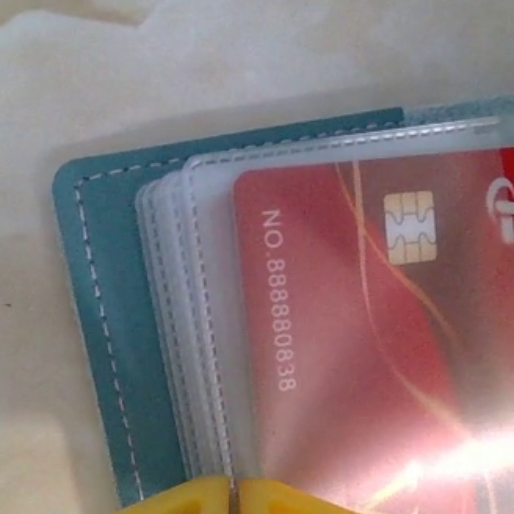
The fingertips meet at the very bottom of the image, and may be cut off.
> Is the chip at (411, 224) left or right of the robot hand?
My answer: right.
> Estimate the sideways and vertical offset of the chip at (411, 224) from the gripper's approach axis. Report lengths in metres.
Shift 0.026 m to the right and 0.039 m up.
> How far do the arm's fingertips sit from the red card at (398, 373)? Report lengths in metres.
That's about 0.032 m.
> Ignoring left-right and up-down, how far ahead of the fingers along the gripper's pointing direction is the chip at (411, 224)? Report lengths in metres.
0.019 m or so.
